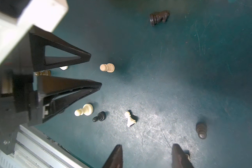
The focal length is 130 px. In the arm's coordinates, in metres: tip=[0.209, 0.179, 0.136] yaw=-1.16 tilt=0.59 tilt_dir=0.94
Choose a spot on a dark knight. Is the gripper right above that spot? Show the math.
Dark knight: at (158, 18)
Where the gripper would land: (168, 115)
Gap right in the image: about -0.014 m
Gap up in the image: about 0.149 m
Image right, in the arm's axes = (cos(yaw), sin(yaw)) = (cos(-1.16), sin(-1.16)) = (0.399, -0.917)
Image up, in the arm's axes = (-sin(yaw), cos(yaw)) = (0.917, 0.399)
Move = gap right * image right + gap up * image up = -0.014 * (0.399, -0.917) + 0.149 * (0.917, 0.399) = (0.131, 0.072) m
New position = tip + move = (0.209, 0.179) + (0.131, 0.072) = (0.340, 0.251) m
Length of the move = sqrt(0.131^2 + 0.072^2) = 0.149 m
Lined up (within 0.02 m)? 0.149 >= 0.02, so no
